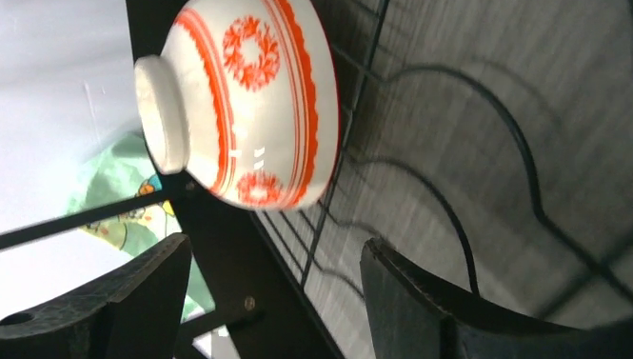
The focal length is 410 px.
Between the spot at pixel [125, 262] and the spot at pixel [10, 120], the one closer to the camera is the spot at pixel [10, 120].
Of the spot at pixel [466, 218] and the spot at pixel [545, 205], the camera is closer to the spot at pixel [545, 205].
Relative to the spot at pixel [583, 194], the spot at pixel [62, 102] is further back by 21 cm.
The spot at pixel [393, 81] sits 17 cm from the camera.
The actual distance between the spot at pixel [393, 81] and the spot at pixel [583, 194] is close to 8 cm.
